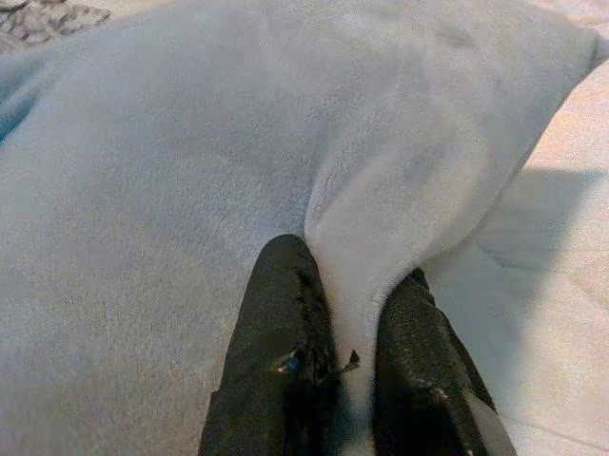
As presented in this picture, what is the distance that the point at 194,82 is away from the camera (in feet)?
0.399

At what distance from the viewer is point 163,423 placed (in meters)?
0.074

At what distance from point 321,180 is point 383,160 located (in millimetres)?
17

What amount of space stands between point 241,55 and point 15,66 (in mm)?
80

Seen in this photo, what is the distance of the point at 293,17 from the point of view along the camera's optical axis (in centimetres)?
13.1

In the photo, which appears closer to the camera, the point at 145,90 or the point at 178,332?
the point at 178,332

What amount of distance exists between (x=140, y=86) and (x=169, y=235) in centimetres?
5.6

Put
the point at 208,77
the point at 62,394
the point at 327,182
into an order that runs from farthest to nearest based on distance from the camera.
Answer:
the point at 208,77, the point at 327,182, the point at 62,394

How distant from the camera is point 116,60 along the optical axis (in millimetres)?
132

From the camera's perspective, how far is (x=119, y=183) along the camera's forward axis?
106 mm

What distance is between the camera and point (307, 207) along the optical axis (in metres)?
0.102

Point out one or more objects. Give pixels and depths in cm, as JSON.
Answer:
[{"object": "pillow", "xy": [171, 171], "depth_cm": 10.8}]

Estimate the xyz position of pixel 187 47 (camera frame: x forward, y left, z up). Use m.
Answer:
(0.128, 0.039, 0.060)

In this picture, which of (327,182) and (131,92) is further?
(131,92)

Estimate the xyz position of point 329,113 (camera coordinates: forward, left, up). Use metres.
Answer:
(0.111, -0.007, 0.033)

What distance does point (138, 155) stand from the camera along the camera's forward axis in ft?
0.364

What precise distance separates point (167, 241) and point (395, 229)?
5.6 centimetres

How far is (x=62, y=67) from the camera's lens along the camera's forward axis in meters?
0.135
